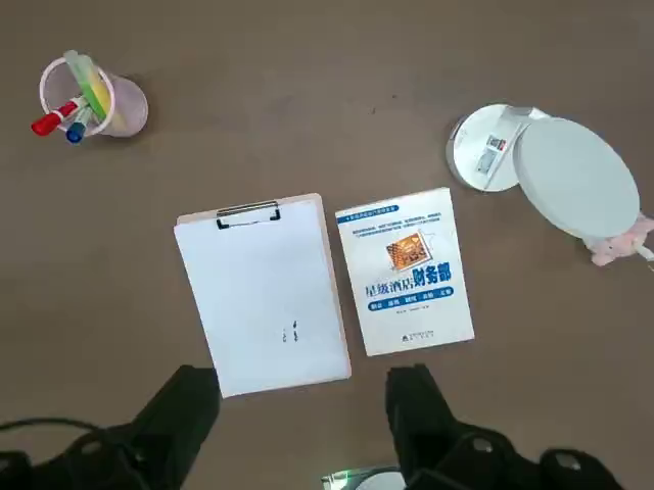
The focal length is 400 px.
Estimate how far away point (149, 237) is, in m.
0.604
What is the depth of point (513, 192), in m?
0.583
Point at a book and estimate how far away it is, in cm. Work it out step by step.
Pixel: (401, 242)
Opposite edges: (391, 199), (421, 347)
Size in pixels = sqrt((421 - 391)^2 + (347 - 199)^2) = 151 px
True size: about 24.1 cm
Depth = focal length * true size / size in pixels = 400 * 24.1 / 151 = 63.8 cm
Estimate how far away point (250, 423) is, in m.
0.675
